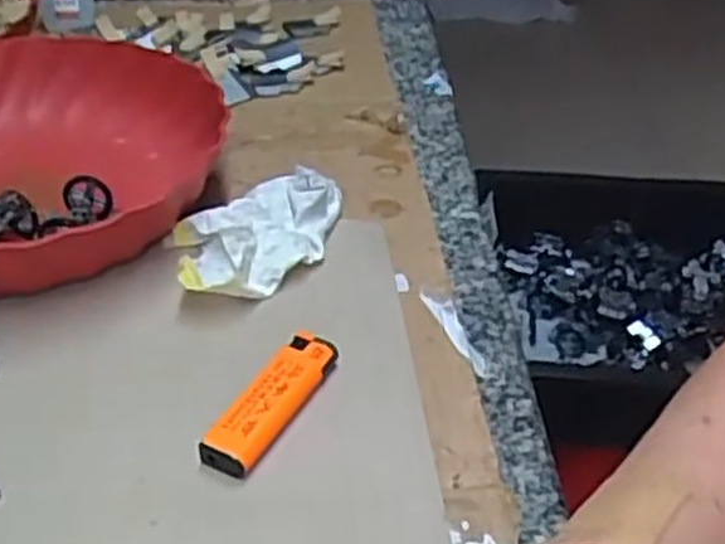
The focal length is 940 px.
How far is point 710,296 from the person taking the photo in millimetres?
820

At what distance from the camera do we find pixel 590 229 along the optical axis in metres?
0.934

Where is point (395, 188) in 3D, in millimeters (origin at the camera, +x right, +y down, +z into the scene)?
(20, -50, 569)

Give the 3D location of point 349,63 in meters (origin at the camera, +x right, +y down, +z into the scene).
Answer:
(-0.010, -0.158, 0.722)

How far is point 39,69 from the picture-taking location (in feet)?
1.987

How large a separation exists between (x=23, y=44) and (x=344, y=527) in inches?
15.73

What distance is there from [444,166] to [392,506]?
0.293 metres

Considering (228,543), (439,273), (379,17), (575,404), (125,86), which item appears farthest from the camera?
(379,17)

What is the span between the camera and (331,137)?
61.1 cm

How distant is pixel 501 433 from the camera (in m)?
0.419

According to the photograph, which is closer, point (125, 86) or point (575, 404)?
point (125, 86)

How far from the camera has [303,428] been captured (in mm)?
401

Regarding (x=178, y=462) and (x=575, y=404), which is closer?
(x=178, y=462)

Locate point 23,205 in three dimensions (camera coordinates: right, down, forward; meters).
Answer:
(-0.184, -0.036, 0.506)

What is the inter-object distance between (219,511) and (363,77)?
415 millimetres

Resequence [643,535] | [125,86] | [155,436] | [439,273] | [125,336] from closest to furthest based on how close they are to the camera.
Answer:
1. [643,535]
2. [155,436]
3. [125,336]
4. [439,273]
5. [125,86]

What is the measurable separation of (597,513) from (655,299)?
62.5 centimetres

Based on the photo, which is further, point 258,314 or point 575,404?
point 575,404

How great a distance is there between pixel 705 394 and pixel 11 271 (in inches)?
12.27

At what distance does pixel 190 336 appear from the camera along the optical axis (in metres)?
0.456

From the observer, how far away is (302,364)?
42.1cm

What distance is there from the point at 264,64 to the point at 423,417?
0.384m

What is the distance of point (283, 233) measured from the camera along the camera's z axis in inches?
19.64
